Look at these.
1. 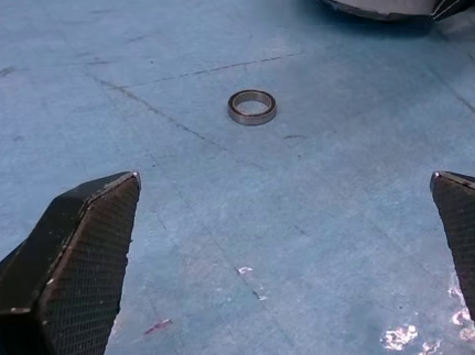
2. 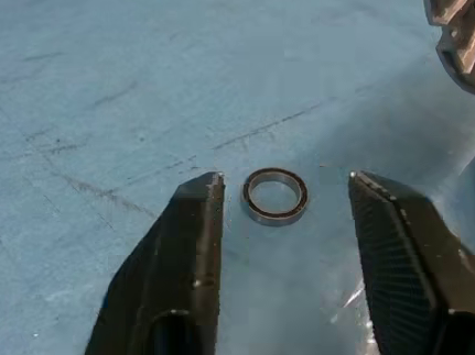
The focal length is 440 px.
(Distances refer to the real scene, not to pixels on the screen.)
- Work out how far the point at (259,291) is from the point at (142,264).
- roughly 1.9 inches
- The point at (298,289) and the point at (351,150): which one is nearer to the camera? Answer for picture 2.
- The point at (298,289) is in front.
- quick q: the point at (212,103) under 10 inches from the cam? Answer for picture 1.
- Yes.
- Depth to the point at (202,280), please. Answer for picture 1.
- About 5.0 inches from the camera.
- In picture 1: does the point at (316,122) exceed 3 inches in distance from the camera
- Yes.
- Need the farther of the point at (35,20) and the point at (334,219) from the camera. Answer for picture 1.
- The point at (35,20) is the more distant one.
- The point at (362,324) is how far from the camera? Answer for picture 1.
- 4.7 inches from the camera.
